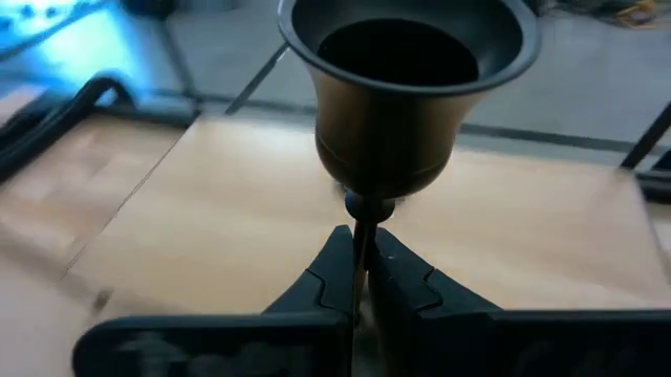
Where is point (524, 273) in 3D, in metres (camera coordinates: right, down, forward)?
(0.126, 0.057, 0.224)

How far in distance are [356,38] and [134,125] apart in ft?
1.514

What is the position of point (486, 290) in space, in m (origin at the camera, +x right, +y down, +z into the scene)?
(0.099, 0.066, 0.218)

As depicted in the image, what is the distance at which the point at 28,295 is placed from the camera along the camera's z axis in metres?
0.299

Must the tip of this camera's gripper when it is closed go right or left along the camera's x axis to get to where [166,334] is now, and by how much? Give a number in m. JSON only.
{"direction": "left", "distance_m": 0.028}

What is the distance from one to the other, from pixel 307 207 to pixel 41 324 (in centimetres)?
24.2

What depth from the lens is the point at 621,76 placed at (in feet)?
5.847

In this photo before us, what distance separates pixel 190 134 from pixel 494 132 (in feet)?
5.075

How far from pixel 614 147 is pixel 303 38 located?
73.17 inches

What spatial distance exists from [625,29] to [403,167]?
9.402 feet

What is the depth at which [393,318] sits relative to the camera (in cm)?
7.2

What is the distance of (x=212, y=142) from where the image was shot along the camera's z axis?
346 millimetres

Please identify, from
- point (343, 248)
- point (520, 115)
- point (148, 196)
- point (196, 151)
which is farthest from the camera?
point (520, 115)

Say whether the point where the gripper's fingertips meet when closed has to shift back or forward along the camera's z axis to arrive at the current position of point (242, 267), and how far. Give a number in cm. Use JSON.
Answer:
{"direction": "forward", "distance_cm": 13.7}

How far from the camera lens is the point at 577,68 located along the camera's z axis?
1.872 metres

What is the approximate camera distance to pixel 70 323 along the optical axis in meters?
0.279

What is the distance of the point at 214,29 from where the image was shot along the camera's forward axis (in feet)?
9.089

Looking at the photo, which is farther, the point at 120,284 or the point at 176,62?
the point at 176,62

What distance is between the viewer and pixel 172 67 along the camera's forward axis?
7.826ft

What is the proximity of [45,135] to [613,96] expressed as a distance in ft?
7.234

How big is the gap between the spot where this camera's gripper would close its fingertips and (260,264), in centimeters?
15.6

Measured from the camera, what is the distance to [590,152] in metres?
1.456

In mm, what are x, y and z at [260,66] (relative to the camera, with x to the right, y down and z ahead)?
(-488, -808, 2261)

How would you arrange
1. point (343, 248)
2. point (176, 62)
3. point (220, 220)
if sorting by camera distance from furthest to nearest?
point (176, 62) → point (220, 220) → point (343, 248)

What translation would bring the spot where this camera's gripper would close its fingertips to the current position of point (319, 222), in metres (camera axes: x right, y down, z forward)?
(-0.022, 0.008, 0.157)

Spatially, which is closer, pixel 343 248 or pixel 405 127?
pixel 405 127

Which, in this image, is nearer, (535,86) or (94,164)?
(94,164)
